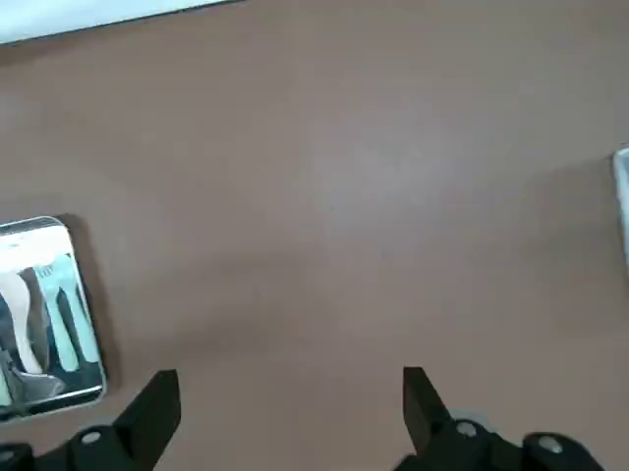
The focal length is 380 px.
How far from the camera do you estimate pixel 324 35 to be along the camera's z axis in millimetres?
522

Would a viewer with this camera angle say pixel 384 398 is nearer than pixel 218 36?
No

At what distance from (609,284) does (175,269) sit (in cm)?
62.7

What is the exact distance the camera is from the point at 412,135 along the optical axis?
532 millimetres

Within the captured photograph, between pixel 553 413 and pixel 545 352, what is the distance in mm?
93

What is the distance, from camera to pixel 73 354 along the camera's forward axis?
53.0 cm

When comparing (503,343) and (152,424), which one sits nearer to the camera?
(152,424)

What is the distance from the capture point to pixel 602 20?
1.736 ft

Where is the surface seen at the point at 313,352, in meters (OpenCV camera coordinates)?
(-0.004, 0.166, 0.546)

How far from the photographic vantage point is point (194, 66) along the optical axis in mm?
520

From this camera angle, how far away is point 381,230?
0.538 m

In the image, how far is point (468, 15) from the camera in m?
0.524

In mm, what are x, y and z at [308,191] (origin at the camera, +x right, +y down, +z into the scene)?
(-11, -64, 533)

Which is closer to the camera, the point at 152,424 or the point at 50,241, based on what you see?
the point at 152,424

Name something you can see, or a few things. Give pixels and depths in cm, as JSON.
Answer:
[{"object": "box", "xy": [46, 316], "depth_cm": 52.7}]

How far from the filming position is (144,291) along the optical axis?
535mm

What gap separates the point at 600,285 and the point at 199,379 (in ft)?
1.959

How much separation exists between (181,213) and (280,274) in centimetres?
16.3
